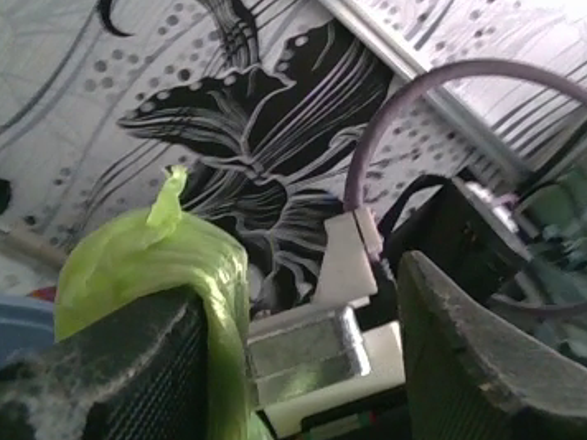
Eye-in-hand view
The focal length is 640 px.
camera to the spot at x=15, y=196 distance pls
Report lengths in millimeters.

roughly 839 mm

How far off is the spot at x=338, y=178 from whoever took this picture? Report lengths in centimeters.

roughly 87.1 cm

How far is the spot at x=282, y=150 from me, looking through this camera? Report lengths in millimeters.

roughly 842 mm

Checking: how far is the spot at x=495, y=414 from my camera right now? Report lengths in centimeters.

roughly 6.6 cm

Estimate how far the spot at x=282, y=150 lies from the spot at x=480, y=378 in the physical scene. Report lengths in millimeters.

roughly 774 mm

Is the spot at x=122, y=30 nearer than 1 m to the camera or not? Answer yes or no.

yes

